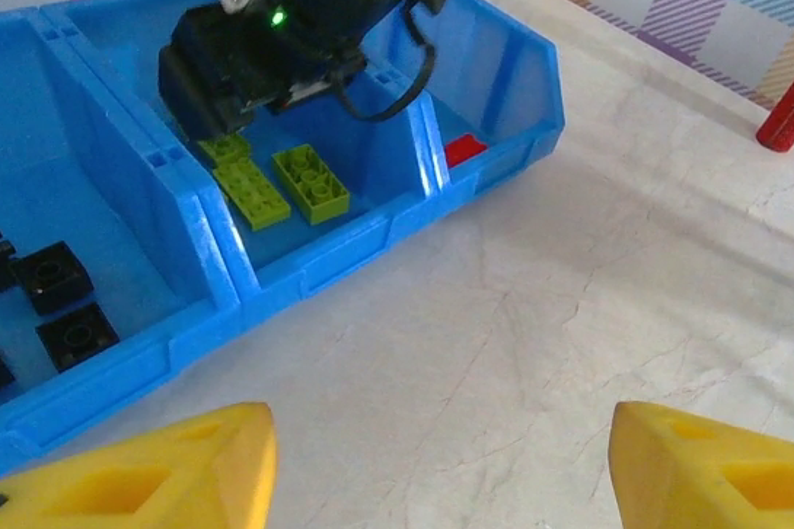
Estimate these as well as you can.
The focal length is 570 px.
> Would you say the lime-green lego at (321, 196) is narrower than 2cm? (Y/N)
N.
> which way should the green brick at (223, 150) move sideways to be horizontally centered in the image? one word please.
Right.
